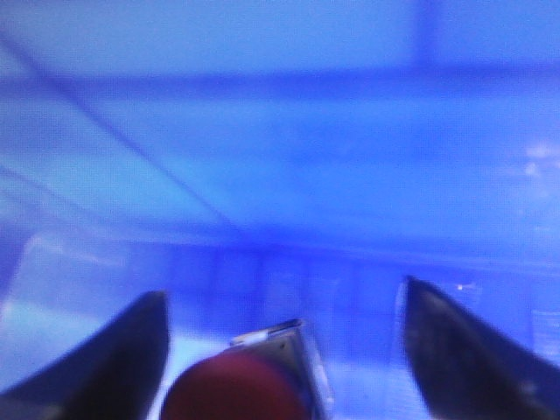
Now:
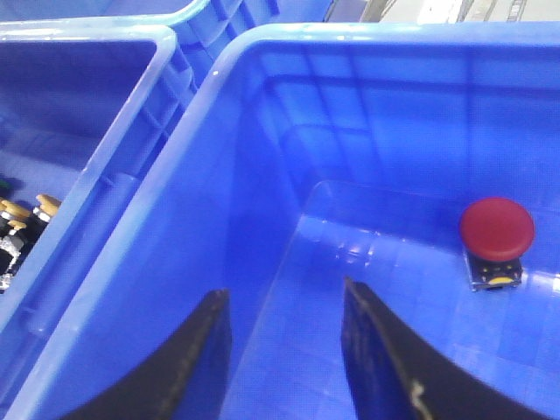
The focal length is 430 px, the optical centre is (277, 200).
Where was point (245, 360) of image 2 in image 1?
out of view
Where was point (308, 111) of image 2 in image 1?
out of view
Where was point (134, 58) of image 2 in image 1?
out of view
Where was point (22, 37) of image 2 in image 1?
out of view
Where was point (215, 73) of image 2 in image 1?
out of view
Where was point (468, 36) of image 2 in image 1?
out of view
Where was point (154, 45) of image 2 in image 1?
out of view
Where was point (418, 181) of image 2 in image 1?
[165, 228]
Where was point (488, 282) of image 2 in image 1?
out of view
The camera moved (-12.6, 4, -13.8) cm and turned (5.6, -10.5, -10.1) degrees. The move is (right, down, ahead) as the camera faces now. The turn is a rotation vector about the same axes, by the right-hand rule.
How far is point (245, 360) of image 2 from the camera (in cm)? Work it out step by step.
Match in image 1: out of view, so can't triangulate
Estimated depth ≈ 33.0 cm
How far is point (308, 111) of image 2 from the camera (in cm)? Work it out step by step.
Match in image 1: out of view, so can't triangulate
Estimated depth ≈ 30.9 cm
